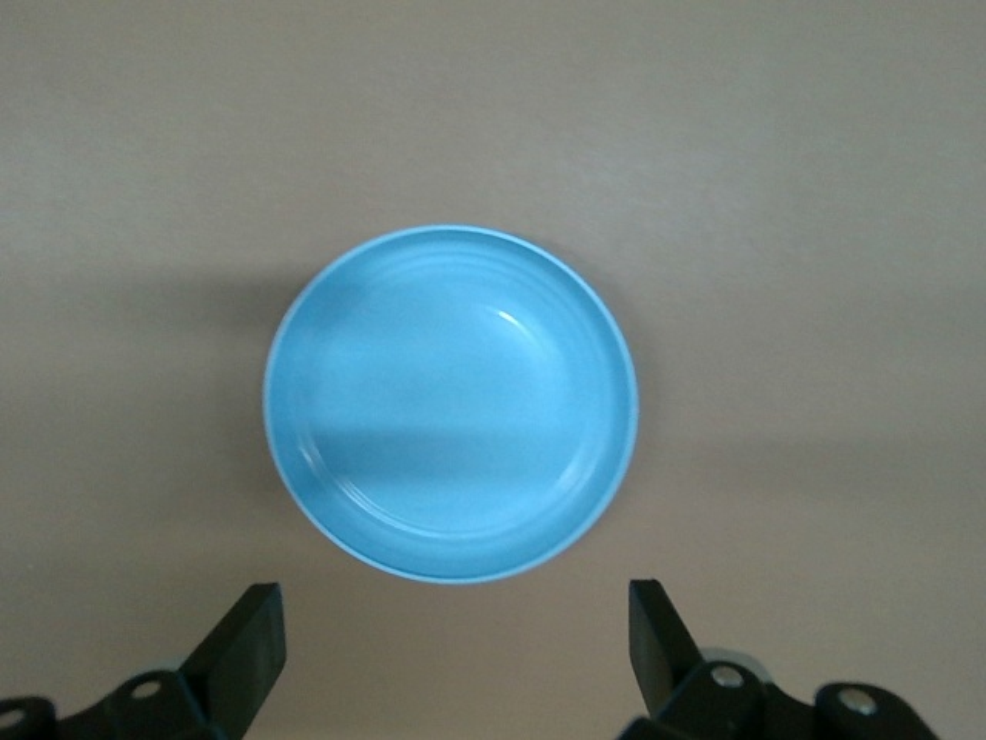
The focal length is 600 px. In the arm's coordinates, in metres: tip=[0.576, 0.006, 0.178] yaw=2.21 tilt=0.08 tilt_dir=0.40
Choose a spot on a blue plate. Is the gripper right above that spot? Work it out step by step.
Blue plate: pixel (450, 386)
Spot straight below the gripper: (479, 419)
Offset right in the image: about -0.016 m
Offset up in the image: about 0.019 m
Image right, in the arm's axes = (cos(yaw), sin(yaw)) = (cos(2.21), sin(2.21)) = (-0.597, 0.803)
Image up, in the arm's axes = (-sin(yaw), cos(yaw)) = (-0.803, -0.597)
Move = offset right * image right + offset up * image up = -0.016 * (-0.597, 0.803) + 0.019 * (-0.803, -0.597) = (-0.006, -0.024) m
New position = tip + move = (0.576, 0.006) + (-0.006, -0.024) = (0.570, -0.018) m
Distance to move = sqrt((-0.006)^2 + (-0.024)^2) = 0.025 m
Lined up (within 0.02 m)? 0.025 >= 0.02, so no
